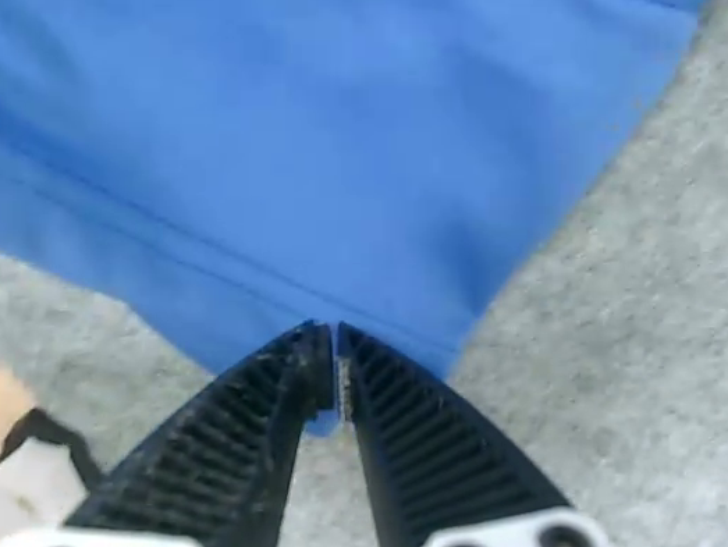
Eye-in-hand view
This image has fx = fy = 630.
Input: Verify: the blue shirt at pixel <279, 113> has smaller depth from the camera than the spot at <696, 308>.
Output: Yes.
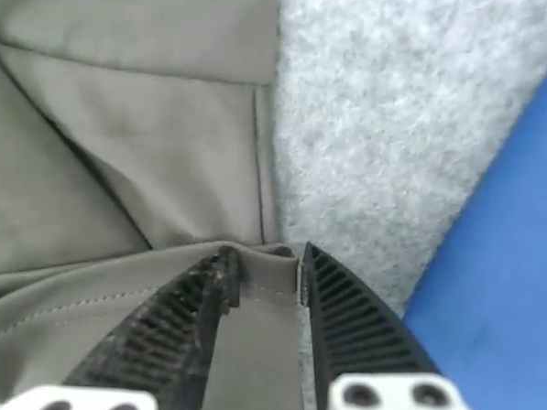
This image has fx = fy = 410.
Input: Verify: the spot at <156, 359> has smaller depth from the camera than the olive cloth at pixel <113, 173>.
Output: Yes.
